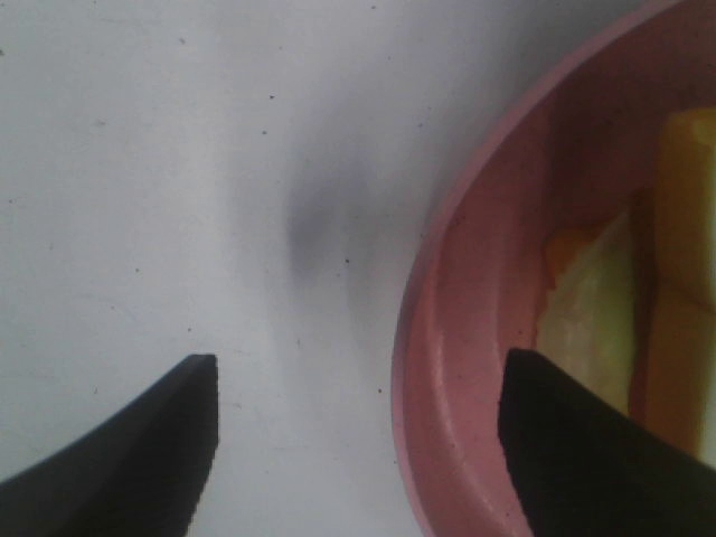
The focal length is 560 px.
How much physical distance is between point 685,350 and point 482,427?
0.069 metres

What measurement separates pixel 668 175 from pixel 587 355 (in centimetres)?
5.2

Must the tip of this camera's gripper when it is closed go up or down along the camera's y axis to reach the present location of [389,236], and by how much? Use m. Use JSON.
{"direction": "up", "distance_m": 0.035}

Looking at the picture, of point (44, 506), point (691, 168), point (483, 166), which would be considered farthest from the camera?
point (483, 166)

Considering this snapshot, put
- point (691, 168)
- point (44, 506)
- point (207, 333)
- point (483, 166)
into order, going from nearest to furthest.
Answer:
1. point (44, 506)
2. point (691, 168)
3. point (483, 166)
4. point (207, 333)

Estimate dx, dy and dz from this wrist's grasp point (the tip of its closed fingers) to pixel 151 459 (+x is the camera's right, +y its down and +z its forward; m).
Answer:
(-0.031, 0.000, -0.036)

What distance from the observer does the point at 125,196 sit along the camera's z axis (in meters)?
0.160

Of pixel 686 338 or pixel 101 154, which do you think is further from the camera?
pixel 101 154

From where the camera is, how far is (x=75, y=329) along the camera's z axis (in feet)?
0.567

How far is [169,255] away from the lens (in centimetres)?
16.5

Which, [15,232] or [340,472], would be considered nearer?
[15,232]

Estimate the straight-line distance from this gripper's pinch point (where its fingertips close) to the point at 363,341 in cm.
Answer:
5.2

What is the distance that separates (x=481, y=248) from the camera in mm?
157

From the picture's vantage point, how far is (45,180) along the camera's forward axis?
159 mm

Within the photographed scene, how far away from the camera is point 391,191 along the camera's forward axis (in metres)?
0.159

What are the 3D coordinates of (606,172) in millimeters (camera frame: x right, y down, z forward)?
(68, -21, 155)

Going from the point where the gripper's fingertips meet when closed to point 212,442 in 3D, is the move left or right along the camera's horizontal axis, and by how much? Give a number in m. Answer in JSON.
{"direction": "left", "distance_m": 0.030}

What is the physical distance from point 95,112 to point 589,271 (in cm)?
13.8

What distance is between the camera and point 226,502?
0.630 ft

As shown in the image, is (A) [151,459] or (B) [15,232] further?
(B) [15,232]

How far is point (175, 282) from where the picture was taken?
16.8 cm

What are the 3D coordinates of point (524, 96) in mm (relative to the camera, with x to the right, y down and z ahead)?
(44, -40, 150)

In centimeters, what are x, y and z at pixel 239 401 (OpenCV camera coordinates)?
(-3.8, 4.9, 18.0)

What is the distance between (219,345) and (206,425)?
65mm

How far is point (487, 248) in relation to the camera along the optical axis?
0.157m

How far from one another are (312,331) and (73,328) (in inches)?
2.88

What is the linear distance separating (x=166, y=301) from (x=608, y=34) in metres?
0.142
